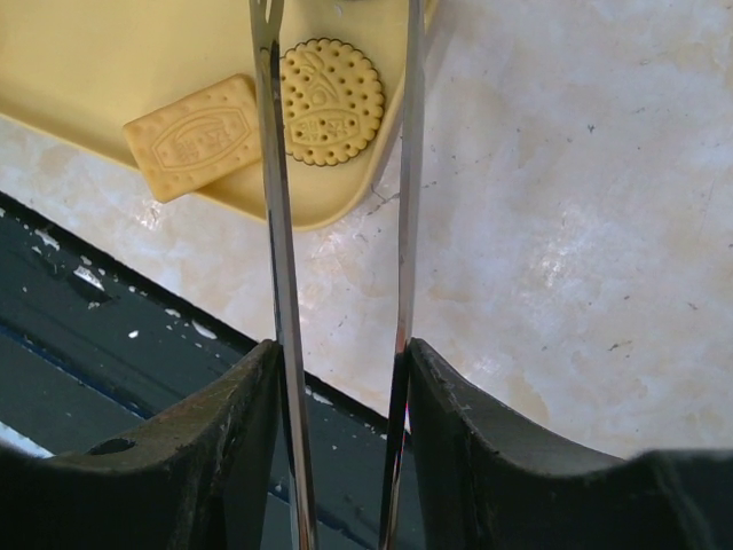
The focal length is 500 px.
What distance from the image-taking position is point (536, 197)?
20.6cm

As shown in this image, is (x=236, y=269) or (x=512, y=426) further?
(x=236, y=269)

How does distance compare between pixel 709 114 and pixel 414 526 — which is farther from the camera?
pixel 414 526

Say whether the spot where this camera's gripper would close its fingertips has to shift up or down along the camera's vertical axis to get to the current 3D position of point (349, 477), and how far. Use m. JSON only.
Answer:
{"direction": "down", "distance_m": 0.081}

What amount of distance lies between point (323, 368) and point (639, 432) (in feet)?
0.483

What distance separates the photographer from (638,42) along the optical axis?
0.614 feet

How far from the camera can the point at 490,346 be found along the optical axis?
0.225 m

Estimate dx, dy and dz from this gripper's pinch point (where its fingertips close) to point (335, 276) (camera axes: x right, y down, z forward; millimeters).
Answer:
(-8, -21, 80)

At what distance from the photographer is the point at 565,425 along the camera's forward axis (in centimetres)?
22.8

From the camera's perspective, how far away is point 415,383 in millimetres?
123

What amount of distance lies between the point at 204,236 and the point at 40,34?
11.5cm

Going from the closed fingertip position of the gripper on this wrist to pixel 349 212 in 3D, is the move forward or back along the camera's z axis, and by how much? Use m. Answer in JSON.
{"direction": "forward", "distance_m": 0.071}

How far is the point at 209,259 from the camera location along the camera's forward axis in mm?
237

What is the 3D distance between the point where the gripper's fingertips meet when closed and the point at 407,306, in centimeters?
8.0

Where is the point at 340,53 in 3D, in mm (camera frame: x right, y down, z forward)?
(-10, -87, 195)

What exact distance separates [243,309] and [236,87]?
10.1 centimetres

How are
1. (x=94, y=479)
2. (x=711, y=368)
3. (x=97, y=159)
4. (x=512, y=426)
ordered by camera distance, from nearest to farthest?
(x=94, y=479), (x=512, y=426), (x=711, y=368), (x=97, y=159)

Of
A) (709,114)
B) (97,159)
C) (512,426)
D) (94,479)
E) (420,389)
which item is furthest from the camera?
(97,159)

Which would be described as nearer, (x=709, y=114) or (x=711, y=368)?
(x=709, y=114)

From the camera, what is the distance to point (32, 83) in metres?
0.226

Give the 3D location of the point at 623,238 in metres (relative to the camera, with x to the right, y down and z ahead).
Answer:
(0.106, -0.015, 0.205)

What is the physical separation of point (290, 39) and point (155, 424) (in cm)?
17.1

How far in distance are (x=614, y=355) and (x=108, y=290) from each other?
243mm

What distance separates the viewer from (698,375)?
0.213 m

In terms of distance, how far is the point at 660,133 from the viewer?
193 mm

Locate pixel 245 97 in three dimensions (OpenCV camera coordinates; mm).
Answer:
(-50, -73, 204)
